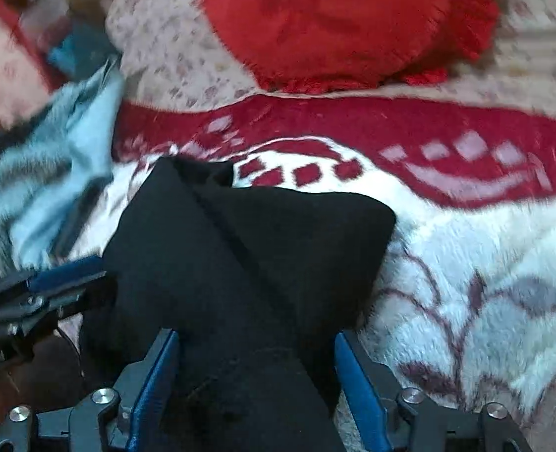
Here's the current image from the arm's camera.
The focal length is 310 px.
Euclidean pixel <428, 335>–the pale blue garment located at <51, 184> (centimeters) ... 59
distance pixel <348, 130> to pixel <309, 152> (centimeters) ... 4
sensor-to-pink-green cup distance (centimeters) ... pink-green cup not found
